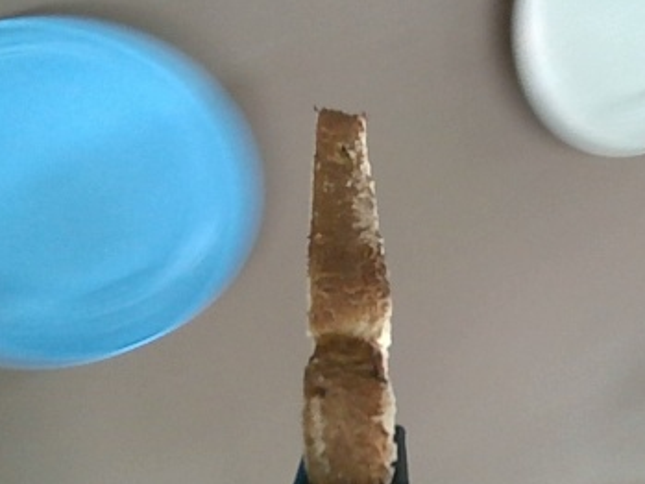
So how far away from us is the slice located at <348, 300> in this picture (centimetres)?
15.0 centimetres.
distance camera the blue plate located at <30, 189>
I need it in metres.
It's roughly 0.405 metres from the lens.
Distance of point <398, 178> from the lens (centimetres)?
Its depth is about 46.2 centimetres.
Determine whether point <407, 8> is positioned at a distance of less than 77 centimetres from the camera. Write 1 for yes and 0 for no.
1
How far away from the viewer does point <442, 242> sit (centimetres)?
49.3 centimetres, roughly.
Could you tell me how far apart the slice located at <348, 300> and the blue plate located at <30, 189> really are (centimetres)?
It's about 30.6 centimetres.
